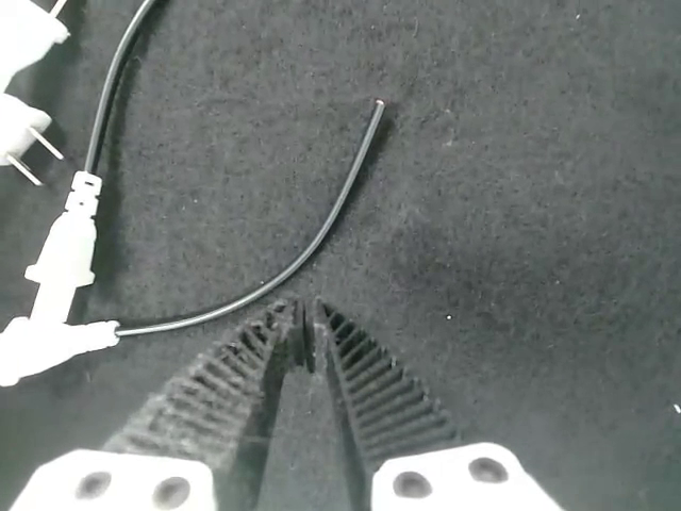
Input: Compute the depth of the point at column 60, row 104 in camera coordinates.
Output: 175 mm.
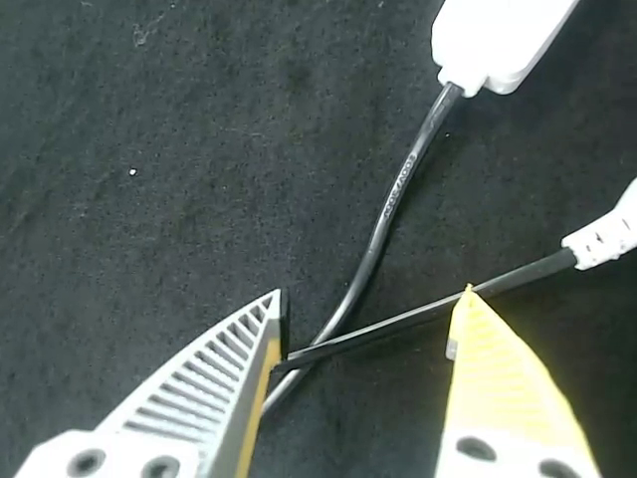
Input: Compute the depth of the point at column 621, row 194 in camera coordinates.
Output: 124 mm.
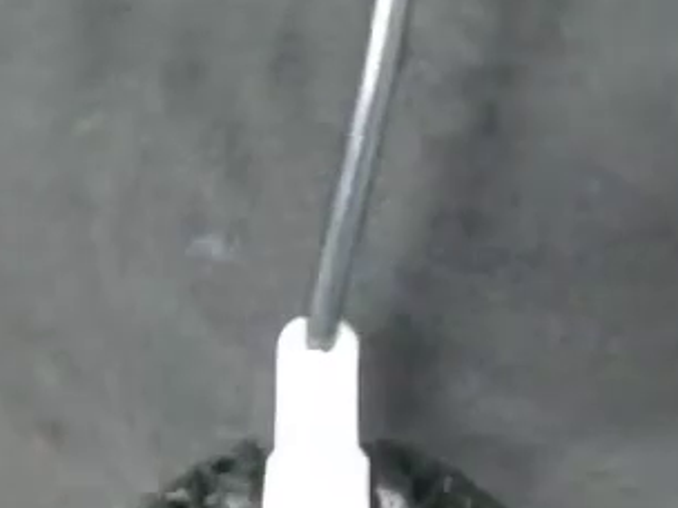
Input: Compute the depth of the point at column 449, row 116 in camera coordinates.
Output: 110 mm.
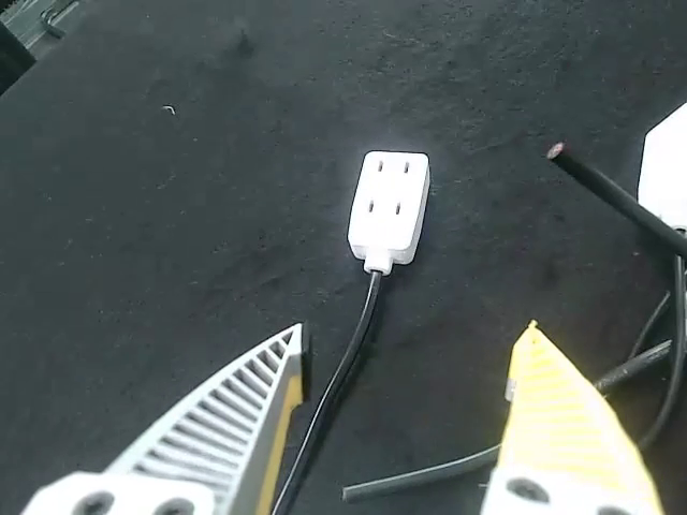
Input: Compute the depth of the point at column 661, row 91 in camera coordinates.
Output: 222 mm.
